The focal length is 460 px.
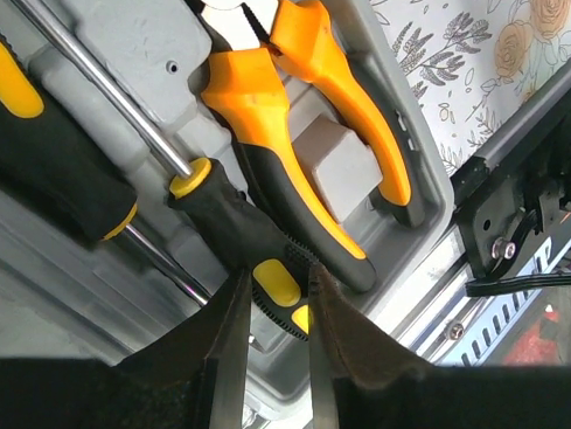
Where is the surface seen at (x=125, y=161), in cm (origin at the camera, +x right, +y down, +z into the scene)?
(-4.1, -1.4, 11.7)

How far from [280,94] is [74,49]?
0.177ft

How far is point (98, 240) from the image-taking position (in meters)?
0.116

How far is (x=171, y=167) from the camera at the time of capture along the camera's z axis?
0.409 feet

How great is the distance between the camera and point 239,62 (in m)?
0.123

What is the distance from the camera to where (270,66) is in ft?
0.416

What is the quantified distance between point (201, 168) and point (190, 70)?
0.026 metres

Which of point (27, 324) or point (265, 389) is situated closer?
point (27, 324)

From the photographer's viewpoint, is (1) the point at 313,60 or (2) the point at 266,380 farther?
(2) the point at 266,380

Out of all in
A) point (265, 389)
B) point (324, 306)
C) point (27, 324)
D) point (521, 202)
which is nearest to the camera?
point (324, 306)

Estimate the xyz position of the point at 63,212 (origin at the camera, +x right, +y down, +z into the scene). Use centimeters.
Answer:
(-5.5, -0.1, 11.3)

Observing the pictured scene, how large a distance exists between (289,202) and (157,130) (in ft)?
0.147

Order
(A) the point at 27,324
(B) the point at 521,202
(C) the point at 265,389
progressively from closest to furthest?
(A) the point at 27,324 → (C) the point at 265,389 → (B) the point at 521,202

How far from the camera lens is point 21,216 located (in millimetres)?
107

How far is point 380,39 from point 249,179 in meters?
0.064

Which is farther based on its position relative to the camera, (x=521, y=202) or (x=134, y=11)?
(x=521, y=202)

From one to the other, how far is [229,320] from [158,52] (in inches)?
2.67

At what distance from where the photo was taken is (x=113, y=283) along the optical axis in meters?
0.127

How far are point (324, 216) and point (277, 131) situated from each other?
3.4 cm

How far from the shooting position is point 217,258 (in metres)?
0.143

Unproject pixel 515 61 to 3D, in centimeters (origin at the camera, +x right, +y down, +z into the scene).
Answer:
(11.9, -7.9, 23.4)

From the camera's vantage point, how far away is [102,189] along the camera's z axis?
0.113 meters

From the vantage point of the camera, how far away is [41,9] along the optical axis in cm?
10.0
